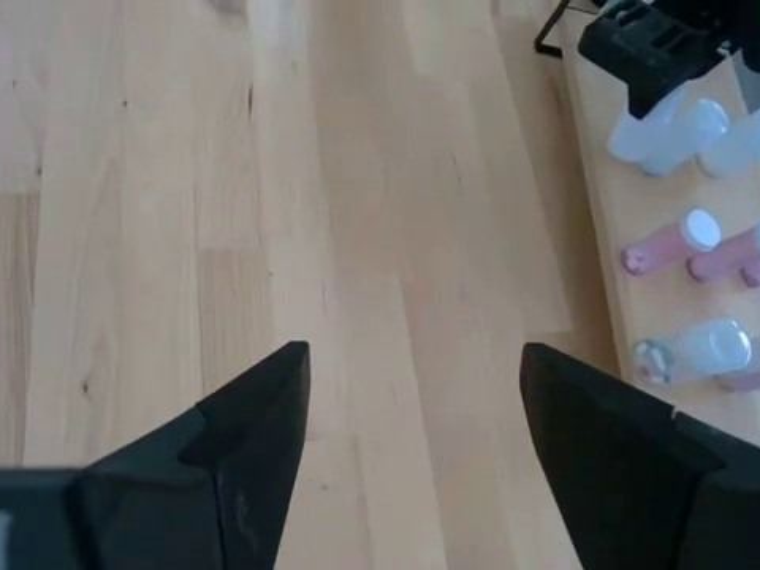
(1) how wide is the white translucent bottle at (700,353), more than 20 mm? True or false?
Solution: true
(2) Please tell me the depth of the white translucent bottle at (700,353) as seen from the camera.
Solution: approximately 31.2 cm
